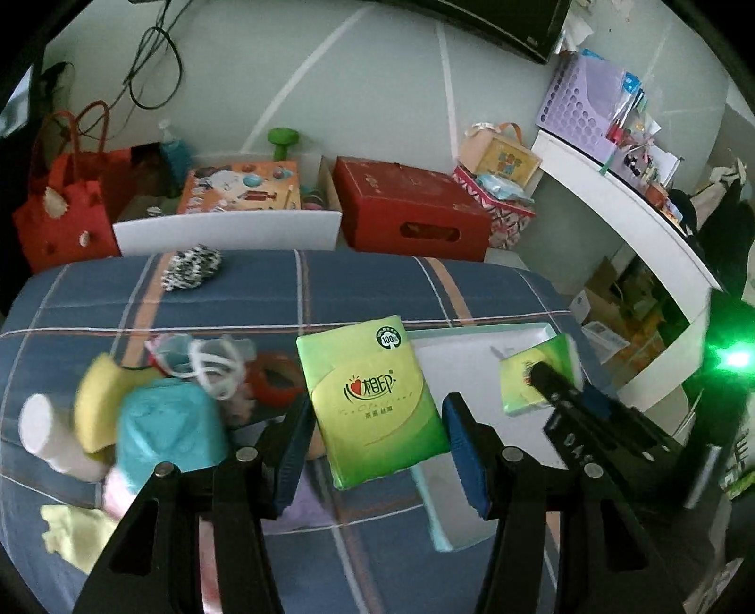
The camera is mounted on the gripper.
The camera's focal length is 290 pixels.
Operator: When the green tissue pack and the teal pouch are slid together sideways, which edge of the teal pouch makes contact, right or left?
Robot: right
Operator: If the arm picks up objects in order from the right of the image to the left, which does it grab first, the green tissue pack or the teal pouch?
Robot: the green tissue pack
